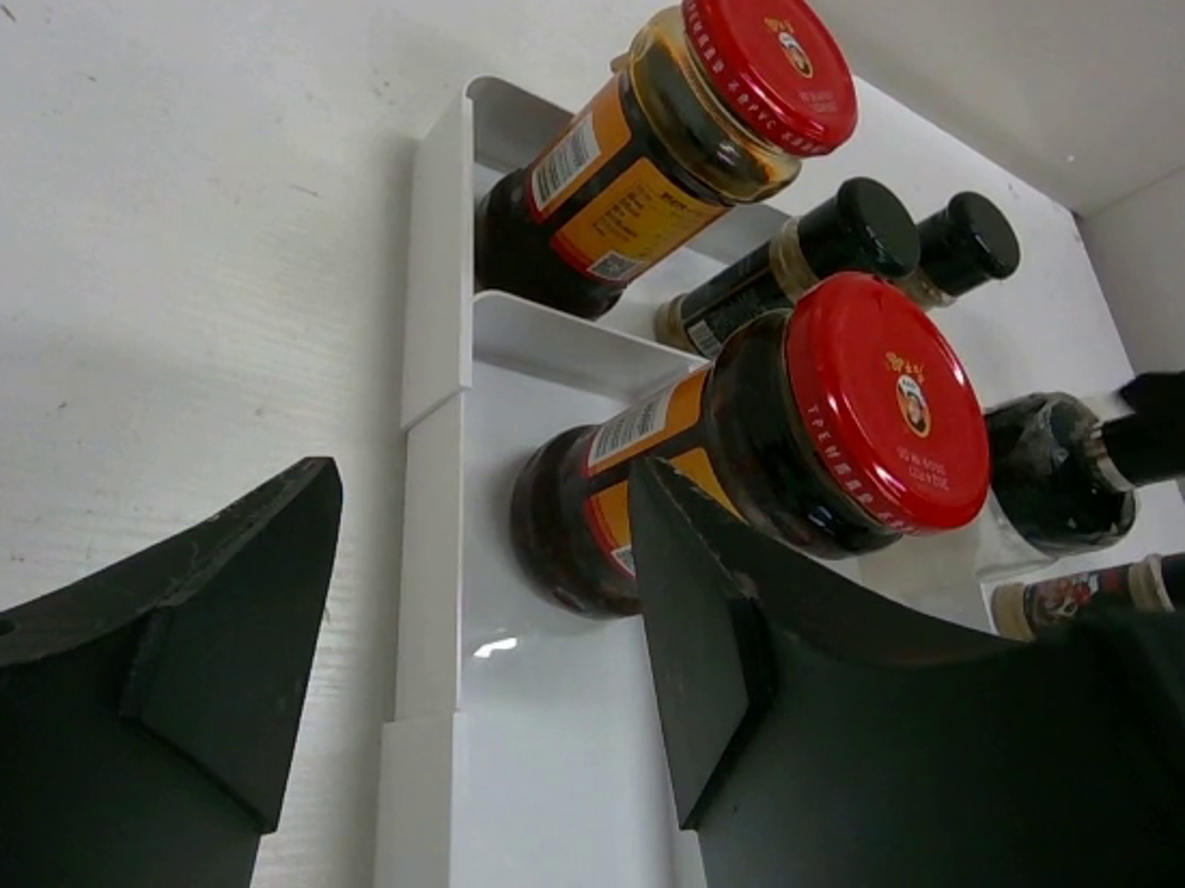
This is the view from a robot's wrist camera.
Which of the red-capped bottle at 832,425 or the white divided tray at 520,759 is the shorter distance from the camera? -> the red-capped bottle
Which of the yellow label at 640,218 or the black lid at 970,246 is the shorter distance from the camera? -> the yellow label
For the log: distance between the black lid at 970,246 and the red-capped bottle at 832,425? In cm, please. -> 20.9 cm
